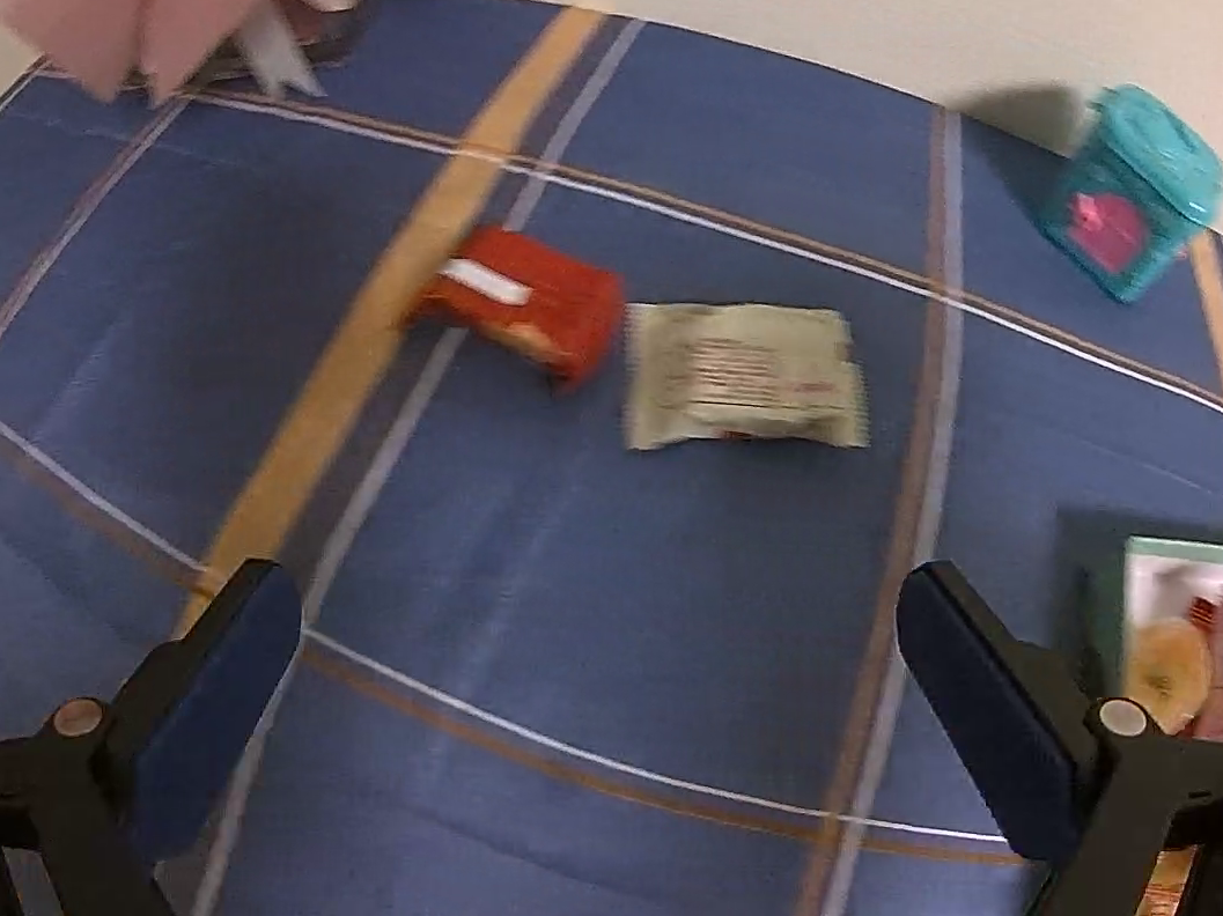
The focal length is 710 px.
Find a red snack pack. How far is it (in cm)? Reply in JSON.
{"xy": [523, 309], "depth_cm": 26.1}
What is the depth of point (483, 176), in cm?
32.7
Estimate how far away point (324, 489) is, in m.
0.24
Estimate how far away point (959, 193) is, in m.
0.34
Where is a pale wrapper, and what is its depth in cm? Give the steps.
Position in the image: (743, 378)
Edges: (628, 377), (862, 377)
Span in pixels = 862 - 628 = 234 px
Physical span ~ 9.2 cm
Depth = focal length * physical span / span in pixels = 710 * 9.2 / 234 = 27.9 cm
